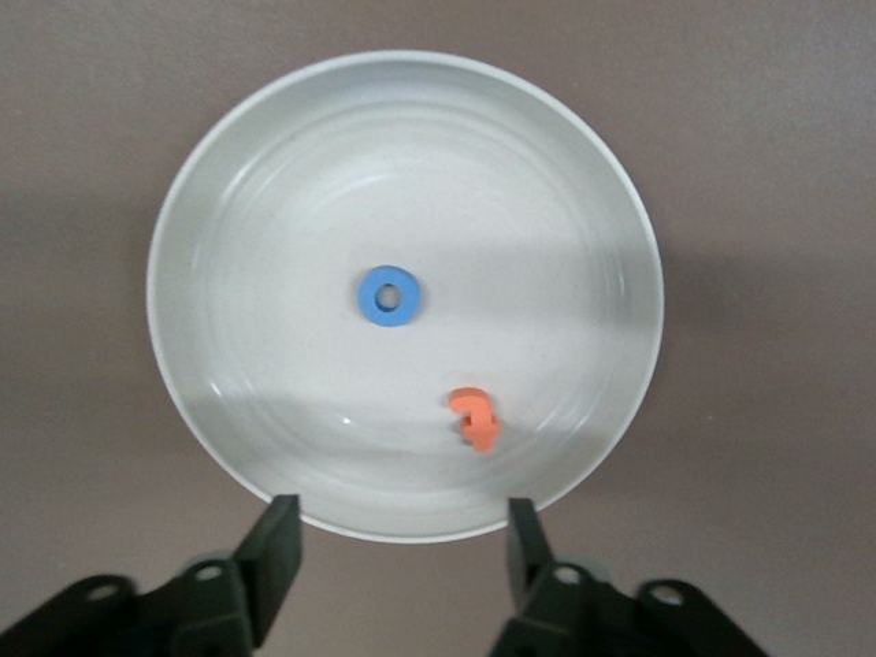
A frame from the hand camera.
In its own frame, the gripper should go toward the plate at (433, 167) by zero inches right and five inches up.
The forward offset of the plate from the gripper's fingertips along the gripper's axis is two inches.
